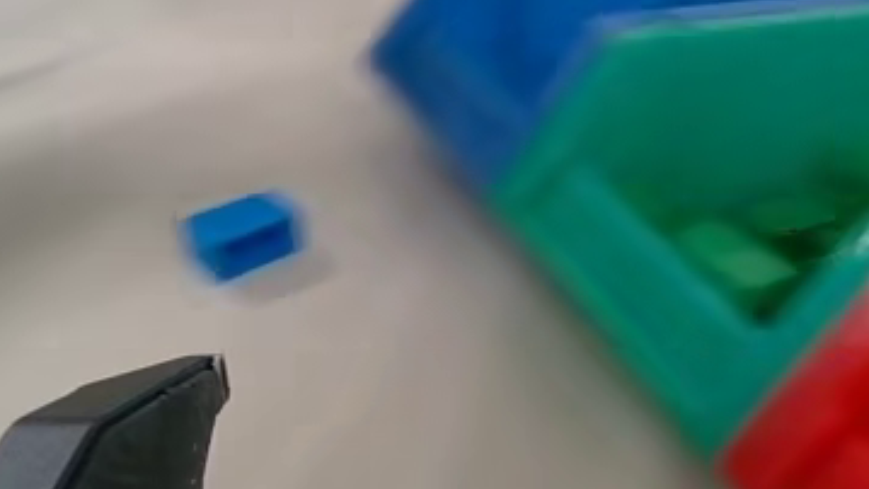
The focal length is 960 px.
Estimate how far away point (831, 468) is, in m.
0.20
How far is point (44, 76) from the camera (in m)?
0.41
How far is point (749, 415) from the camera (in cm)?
21.3
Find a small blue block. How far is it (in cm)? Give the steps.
Location: (243, 236)
Endpoints: (194, 255), (297, 212)
Size in pixels = √((297 - 194)² + (255 - 212)²) = 112 px
Physical size ≈ 3.4 cm
Depth = focal length · physical size / size in pixels = 960 · 3.4 / 112 = 29.1 cm
